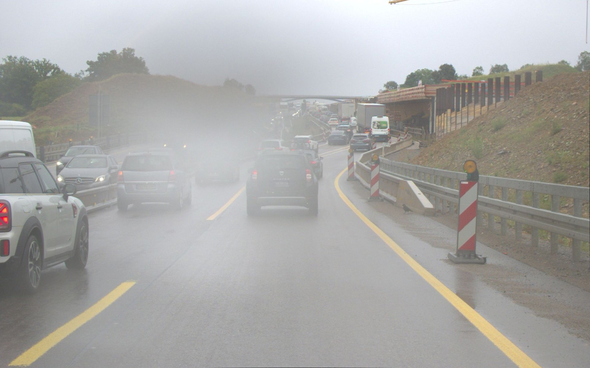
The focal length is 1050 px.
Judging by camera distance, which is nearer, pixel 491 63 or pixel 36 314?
pixel 36 314

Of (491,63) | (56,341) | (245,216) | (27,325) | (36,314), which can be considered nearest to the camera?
(56,341)

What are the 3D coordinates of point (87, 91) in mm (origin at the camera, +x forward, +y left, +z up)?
(10805, 2110, 905)

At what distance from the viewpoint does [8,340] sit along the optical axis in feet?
34.8

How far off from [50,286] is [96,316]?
63cm

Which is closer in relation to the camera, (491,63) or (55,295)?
(55,295)

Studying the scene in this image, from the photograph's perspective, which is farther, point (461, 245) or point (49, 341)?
point (461, 245)

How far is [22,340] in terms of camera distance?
413 inches

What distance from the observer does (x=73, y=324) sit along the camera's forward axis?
10.5 m

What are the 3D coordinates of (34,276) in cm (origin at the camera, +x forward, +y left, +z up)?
(1072, 263, -97)

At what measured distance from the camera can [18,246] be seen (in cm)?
1073

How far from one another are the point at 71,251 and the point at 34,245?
0.37 metres

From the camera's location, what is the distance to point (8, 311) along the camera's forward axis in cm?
1060

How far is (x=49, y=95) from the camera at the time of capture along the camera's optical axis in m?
10.8

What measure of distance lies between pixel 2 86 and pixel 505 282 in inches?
260

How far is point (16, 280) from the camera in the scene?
34.7 feet

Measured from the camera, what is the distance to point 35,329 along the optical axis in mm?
10531

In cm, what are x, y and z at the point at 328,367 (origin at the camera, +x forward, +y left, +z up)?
(786, -27, -139)

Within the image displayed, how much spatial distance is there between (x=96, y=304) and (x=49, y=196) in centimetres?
122

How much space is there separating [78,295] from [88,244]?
52cm

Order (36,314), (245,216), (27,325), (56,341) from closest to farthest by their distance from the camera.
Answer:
(56,341) < (27,325) < (36,314) < (245,216)

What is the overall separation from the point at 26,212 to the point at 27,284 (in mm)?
747

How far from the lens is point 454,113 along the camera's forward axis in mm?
15413
